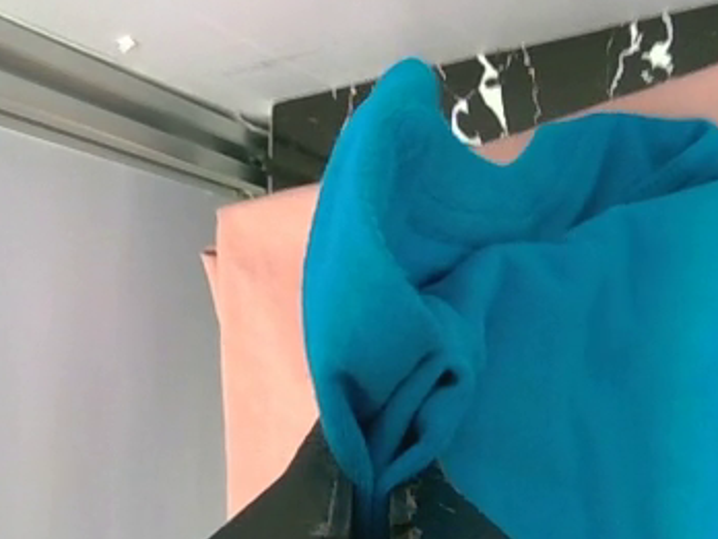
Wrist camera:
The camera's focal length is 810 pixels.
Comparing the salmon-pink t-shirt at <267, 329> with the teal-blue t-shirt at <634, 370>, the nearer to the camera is the teal-blue t-shirt.
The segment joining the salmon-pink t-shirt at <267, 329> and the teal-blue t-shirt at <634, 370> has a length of 177 millimetres.
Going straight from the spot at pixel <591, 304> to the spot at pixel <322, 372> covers 116 millimetres.
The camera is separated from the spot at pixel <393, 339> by 113 millimetres.
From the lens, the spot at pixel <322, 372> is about 111 millimetres away.
